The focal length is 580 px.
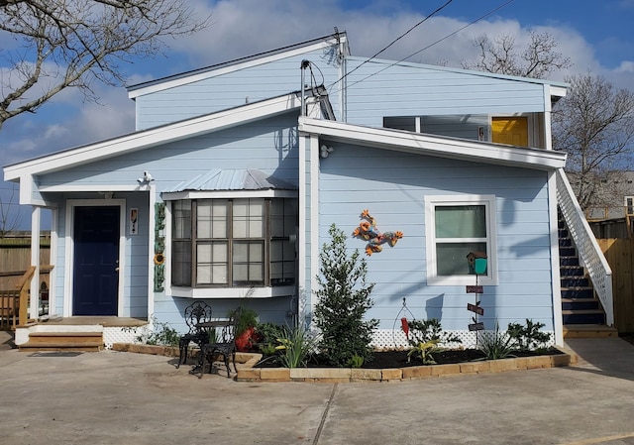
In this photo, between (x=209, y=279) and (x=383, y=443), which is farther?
(x=209, y=279)

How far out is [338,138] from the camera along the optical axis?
9.01m

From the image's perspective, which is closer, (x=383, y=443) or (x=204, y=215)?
(x=383, y=443)

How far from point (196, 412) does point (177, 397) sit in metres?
0.74

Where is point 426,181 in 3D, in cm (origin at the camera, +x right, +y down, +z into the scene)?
(172, -64, 905)

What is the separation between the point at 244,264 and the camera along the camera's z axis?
930 centimetres

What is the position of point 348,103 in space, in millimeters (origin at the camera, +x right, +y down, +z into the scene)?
(730, -2781, 13508)

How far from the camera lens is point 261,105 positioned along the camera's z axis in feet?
31.1

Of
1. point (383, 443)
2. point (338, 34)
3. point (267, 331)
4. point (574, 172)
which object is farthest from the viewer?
point (574, 172)

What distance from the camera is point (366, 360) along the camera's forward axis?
25.7ft

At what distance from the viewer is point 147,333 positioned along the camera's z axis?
31.8ft

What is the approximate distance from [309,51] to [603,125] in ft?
53.1

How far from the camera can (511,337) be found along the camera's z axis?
27.6ft

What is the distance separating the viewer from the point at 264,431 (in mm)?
5293

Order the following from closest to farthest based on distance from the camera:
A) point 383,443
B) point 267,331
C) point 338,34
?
point 383,443 < point 267,331 < point 338,34

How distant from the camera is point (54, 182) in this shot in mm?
10133

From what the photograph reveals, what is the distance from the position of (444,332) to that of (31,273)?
23.0ft

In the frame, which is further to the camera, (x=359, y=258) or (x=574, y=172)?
(x=574, y=172)

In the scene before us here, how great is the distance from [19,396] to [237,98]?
870 cm

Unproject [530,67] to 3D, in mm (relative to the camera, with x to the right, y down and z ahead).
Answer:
(9196, -6657, 24875)

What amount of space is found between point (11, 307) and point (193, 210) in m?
4.94

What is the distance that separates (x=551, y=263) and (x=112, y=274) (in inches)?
304

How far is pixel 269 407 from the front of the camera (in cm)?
612
